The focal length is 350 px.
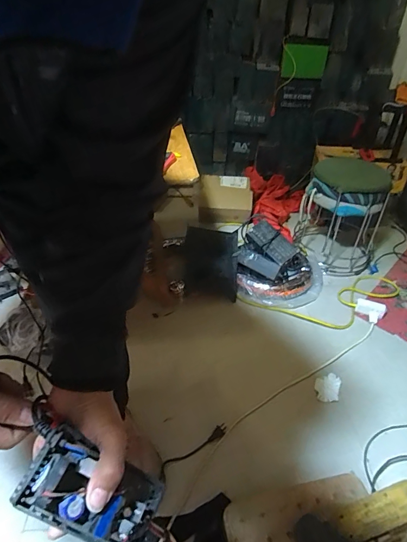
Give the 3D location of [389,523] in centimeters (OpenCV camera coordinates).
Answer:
(34.3, 46.4, 64.7)

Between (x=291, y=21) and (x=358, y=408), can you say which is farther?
(x=291, y=21)

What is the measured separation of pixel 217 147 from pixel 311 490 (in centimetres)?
164.7

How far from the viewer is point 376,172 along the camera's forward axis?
4.423 feet

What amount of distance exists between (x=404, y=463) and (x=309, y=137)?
58.37 inches

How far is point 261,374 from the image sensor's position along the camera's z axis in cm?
106.8

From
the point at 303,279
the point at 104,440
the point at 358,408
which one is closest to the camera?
the point at 104,440

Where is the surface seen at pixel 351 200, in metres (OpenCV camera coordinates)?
(0.546, -0.263, 1.272)

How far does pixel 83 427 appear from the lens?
34.7 cm

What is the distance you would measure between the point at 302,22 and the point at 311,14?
0.05 metres

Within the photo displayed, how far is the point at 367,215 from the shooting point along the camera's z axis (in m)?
1.33

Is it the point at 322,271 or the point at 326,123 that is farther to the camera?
the point at 326,123

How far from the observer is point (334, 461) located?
2.845 ft

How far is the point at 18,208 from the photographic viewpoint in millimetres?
498

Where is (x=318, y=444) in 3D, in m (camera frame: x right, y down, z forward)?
(0.295, 0.444, 0.899)

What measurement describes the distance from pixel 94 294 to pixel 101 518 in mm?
200

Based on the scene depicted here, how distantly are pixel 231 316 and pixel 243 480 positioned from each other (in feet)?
1.73

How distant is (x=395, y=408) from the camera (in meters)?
0.98

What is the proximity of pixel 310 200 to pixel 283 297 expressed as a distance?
41.0cm

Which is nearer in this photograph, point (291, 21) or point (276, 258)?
point (276, 258)

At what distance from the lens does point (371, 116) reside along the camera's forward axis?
1534 millimetres

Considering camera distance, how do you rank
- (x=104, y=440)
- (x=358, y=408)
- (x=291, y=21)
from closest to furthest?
(x=104, y=440) → (x=358, y=408) → (x=291, y=21)

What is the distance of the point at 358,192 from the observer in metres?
1.27
